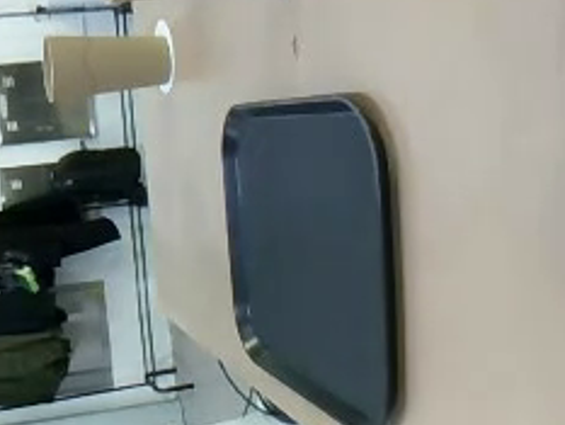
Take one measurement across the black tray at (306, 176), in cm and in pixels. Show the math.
True size ≈ 26.3 cm
Opposite edges: (301, 101), (322, 409)
Apparent size = sqrt((322 - 301)^2 + (409 - 101)^2) = 309 px
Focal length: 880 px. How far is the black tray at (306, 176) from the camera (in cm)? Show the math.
Depth = focal length * true size / apparent size = 880 * 26.3 / 309 = 74.9 cm
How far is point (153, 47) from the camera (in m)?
1.095
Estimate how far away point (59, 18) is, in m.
4.481
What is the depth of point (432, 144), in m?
0.550
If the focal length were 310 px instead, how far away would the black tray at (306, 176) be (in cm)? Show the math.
Depth = focal length * true size / apparent size = 310 * 26.3 / 309 = 26.4 cm
